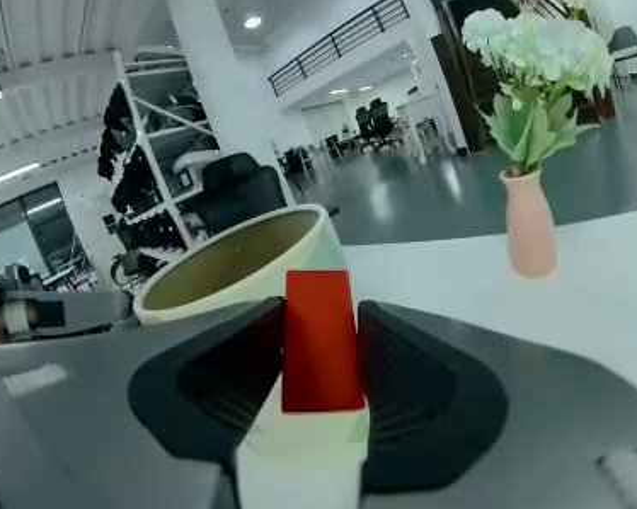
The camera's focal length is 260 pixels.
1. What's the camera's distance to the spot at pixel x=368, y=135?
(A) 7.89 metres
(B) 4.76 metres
B
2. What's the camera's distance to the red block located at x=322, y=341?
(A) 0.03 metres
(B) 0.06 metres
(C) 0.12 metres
C
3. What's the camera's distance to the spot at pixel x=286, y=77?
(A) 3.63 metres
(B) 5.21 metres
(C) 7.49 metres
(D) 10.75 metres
B
